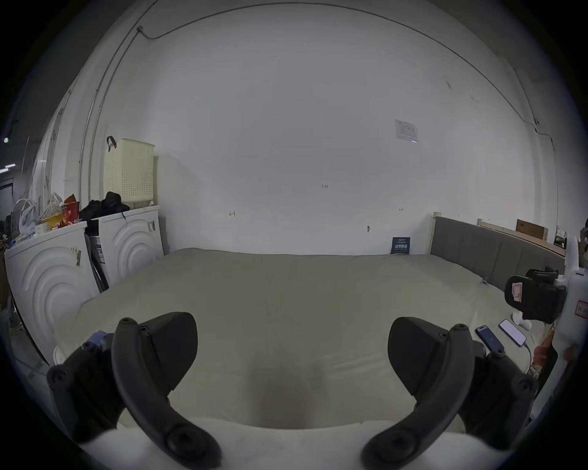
1. Say how far the spot at pixel [415, 156] is from the spot at pixel [420, 201]. (Unit: inches) Number only.
14.4
2. Let me check the distance from the spot at pixel [233, 209] to the spot at pixel [347, 238]. (Unit: inches) Number only.
33.0
3. Quick one: depth of the spot at pixel [248, 125]? (Unit: inches) Number only.
40.8
4. the depth at the spot at pixel [420, 201]? (Unit: inches) Number only.
45.0
5. Could you estimate how far the spot at pixel [347, 238] is from the camera? (Unit: inches) Number only.
47.6
